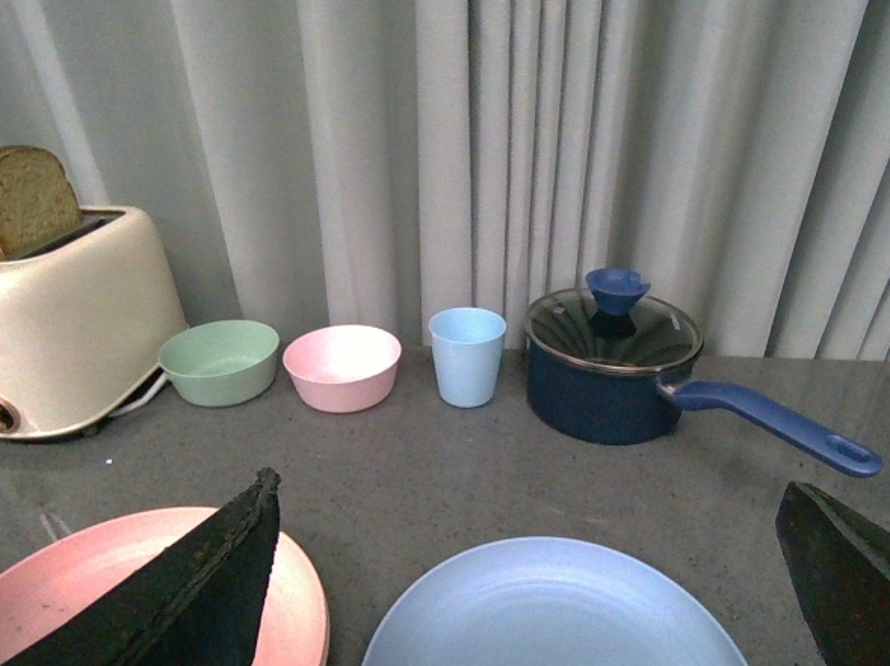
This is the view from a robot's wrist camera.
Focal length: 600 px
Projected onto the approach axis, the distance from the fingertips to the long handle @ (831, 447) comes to 0.256 m.
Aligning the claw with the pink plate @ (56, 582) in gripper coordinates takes 0.279 m to the left and 0.246 m down.
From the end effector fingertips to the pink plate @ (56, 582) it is 0.416 m.
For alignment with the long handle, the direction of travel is right.
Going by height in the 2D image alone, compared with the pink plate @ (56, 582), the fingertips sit higher.
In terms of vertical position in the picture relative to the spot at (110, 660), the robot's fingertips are further up.
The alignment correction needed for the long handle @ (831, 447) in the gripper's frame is 0.240 m to the right and 0.190 m down.
